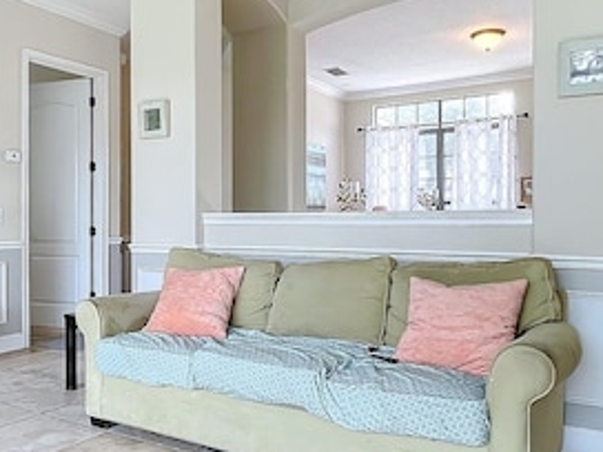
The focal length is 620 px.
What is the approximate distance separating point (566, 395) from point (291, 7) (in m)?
3.59

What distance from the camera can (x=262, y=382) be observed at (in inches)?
98.3

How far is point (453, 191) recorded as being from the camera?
357 inches

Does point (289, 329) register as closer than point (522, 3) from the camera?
Yes

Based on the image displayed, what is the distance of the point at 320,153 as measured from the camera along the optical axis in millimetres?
9177

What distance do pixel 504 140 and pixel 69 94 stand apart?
577cm

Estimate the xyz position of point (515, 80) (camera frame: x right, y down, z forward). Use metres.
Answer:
(2.83, -1.97, 8.76)

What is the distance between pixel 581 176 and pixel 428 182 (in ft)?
21.2

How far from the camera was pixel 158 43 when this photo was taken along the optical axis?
399 cm

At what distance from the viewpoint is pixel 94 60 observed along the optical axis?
17.9 feet

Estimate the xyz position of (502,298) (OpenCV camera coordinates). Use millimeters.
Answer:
(779, 285, 2583)

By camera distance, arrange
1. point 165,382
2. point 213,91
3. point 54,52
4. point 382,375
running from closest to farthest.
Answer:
point 382,375, point 165,382, point 213,91, point 54,52

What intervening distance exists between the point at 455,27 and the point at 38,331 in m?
5.17

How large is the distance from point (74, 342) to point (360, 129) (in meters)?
6.80

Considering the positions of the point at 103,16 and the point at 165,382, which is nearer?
the point at 165,382

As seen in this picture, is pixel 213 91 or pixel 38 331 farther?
pixel 38 331

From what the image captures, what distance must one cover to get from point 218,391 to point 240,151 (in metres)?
3.04

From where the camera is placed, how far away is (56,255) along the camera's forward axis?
5.65 m

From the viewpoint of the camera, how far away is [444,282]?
2.81 m

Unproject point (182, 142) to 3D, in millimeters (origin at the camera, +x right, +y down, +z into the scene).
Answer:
(-777, -535, 3915)

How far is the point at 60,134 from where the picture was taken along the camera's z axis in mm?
5545

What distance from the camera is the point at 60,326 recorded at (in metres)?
5.76

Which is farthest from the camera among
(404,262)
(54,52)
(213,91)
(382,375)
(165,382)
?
(54,52)
